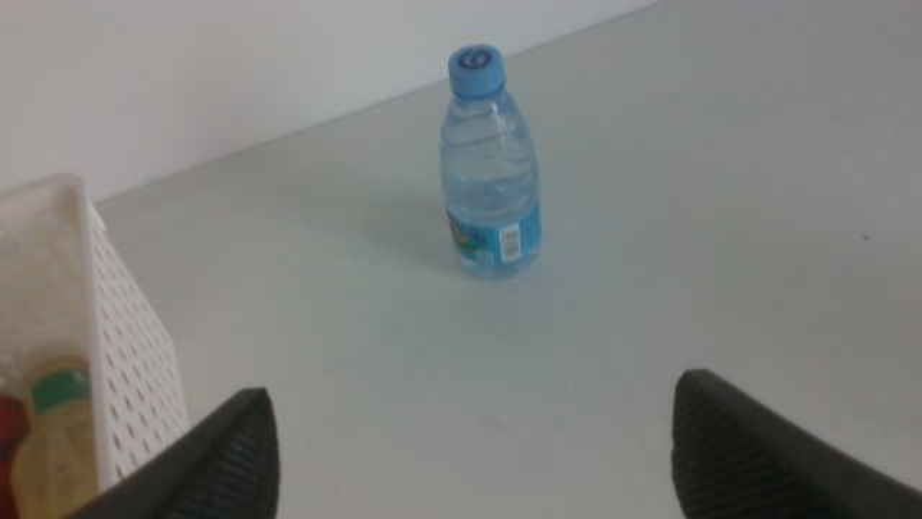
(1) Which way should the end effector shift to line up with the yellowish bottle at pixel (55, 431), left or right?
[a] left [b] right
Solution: a
